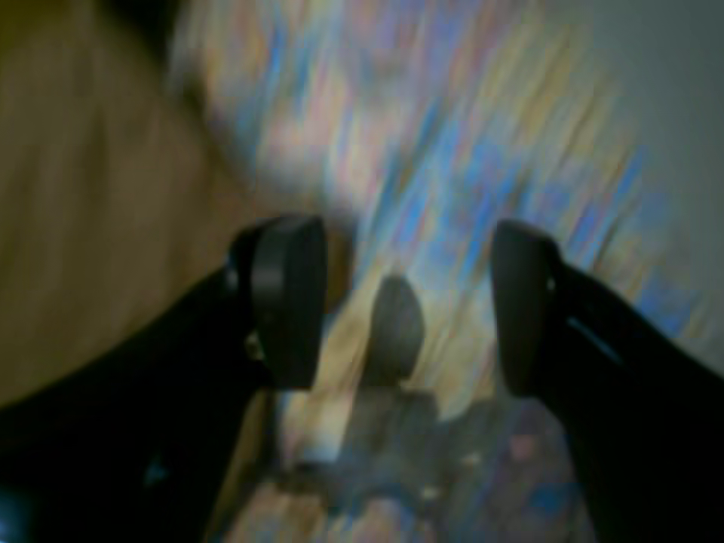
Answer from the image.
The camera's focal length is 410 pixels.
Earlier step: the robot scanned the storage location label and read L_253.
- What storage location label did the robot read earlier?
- The robot read the storage location label L_253.
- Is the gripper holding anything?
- The view is too blurry to be sure, but nothing is clearly held between the gripper's fingers.
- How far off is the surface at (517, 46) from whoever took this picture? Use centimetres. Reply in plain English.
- Estimated at 21.6 cm.
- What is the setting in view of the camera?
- A blurry multicoloured streaked surface, possibly fabric, lies between a brown area and a plain grey area.
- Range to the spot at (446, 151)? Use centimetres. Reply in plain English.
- That's 20.6 cm.
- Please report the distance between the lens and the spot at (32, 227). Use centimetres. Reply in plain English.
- Approximately 19.8 cm.
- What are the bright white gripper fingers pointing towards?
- The gripper fingers are black, not white.
